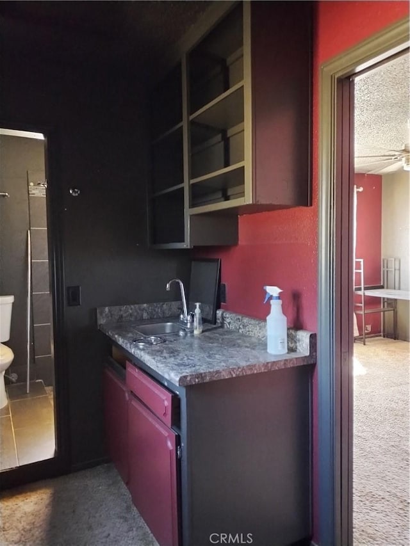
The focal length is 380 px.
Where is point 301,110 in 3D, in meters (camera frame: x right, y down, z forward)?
(0.40, -0.68, 1.59)

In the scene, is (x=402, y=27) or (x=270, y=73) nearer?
(x=402, y=27)

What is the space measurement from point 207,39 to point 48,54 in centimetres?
90

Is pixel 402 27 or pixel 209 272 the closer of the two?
pixel 402 27

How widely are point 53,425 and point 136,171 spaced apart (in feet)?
6.47

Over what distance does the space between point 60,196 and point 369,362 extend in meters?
3.79

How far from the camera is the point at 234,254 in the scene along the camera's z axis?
2.17 metres

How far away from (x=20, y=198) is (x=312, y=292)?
310cm

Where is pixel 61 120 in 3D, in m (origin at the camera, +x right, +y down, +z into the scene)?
(-0.83, -0.88, 2.20)

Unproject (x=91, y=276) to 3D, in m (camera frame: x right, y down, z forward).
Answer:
(-0.68, 0.02, 2.29)

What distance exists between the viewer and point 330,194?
59.2 inches

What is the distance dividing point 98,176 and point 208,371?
145cm

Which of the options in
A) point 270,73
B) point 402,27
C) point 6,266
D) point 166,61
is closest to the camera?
point 402,27

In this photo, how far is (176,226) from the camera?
246 cm

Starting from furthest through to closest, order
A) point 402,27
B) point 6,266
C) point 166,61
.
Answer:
point 6,266 > point 166,61 > point 402,27

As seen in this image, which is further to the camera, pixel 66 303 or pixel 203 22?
pixel 66 303

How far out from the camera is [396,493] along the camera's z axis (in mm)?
2061

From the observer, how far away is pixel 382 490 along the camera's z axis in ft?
6.84

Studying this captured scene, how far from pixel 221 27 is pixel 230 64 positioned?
0.49 ft

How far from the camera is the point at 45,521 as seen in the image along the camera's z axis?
6.04 ft

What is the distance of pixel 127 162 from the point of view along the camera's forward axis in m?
2.38

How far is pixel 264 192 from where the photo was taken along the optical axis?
5.01ft

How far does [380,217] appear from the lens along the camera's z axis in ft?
18.8
